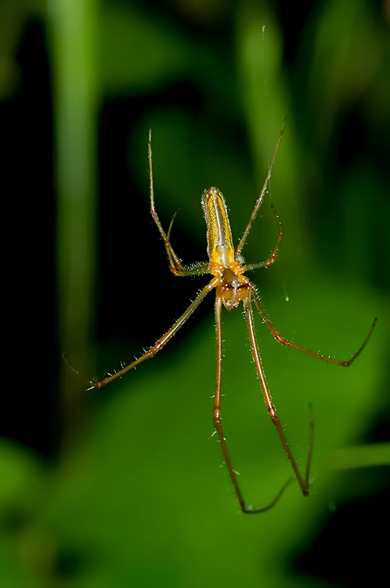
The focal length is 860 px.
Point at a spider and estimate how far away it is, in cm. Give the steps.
Pixel: (229, 296)
Edge pixels: (151, 136), (273, 503)
Span in pixels = sqrt((273 - 151)^2 + (503 - 136)^2) = 387 px
Physical span ≈ 3.0 cm
Depth = focal length * physical span / span in pixels = 860 * 3.0 / 387 = 6.7 cm
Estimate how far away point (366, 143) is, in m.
0.08
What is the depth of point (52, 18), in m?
0.07
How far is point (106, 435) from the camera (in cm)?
6.6
